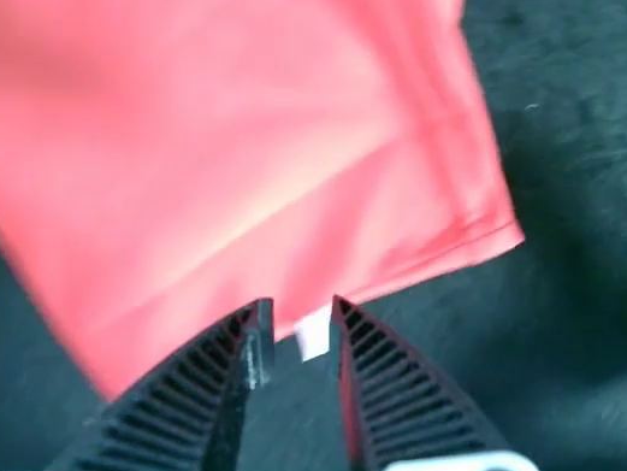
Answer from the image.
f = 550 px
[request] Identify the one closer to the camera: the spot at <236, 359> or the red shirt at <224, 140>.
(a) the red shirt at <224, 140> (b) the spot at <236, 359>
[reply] b
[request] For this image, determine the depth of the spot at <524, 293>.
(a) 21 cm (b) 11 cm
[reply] a
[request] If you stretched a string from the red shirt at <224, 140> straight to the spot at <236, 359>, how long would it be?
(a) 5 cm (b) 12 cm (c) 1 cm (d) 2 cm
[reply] b
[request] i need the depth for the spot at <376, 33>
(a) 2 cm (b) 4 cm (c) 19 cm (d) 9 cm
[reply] c
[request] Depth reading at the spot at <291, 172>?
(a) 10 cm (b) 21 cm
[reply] b
